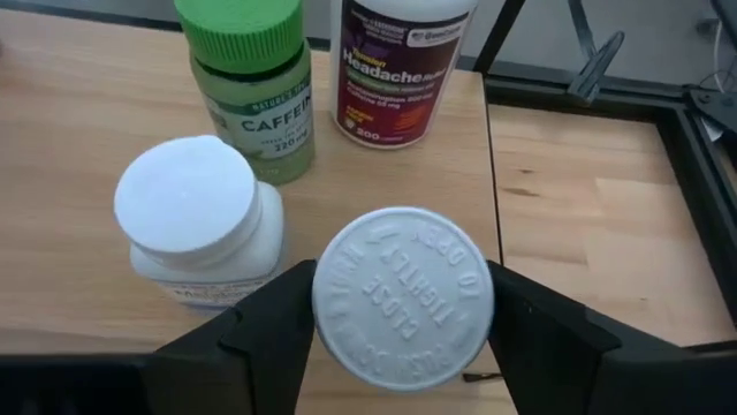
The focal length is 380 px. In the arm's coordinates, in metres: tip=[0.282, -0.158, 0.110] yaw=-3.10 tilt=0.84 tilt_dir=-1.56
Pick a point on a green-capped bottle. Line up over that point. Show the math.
Green-capped bottle: pixel (249, 80)
Spot straight below the gripper: (402, 273)
Gap right in the picture ≈ -0.055 m
Gap up in the picture ≈ 0.073 m
Picture right, in the arm's axes = (cos(yaw), sin(yaw)) = (cos(-3.10), sin(-3.10)) = (-0.999, -0.042)
Picture up, in the arm's axes = (-sin(yaw), cos(yaw)) = (0.042, -0.999)
Move = gap right · picture right + gap up · picture up = -0.055 · (-0.999, -0.042) + 0.073 · (0.042, -0.999) = (0.058, -0.071) m
New position = tip + move = (0.282, -0.158) + (0.058, -0.071) = (0.340, -0.229) m
Distance to move = √(0.058² + (-0.071)²) = 0.092 m
Lined up to begin with (within 0.02 m)? 0.092 ≥ 0.02, so no
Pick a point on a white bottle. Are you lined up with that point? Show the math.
White bottle: pixel (402, 306)
Spot straight below the gripper: (402, 273)
Gap right in the picture ≈ -0.003 m
Gap up in the picture ≈ -0.013 m
Picture right, in the arm's axes = (cos(yaw), sin(yaw)) = (cos(-3.10), sin(-3.10)) = (-0.999, -0.042)
Picture up, in the arm's axes = (-sin(yaw), cos(yaw)) = (0.042, -0.999)
Move = gap right · picture right + gap up · picture up = -0.003 · (-0.999, -0.042) + (-0.013) · (0.042, -0.999) = (0.002, 0.013) m
New position = tip + move = (0.282, -0.158) + (0.002, 0.013) = (0.284, -0.145) m
Distance to move = √(0.002² + 0.013²) = 0.013 m
Lined up (within 0.02 m)? 0.013 < 0.02, so yes
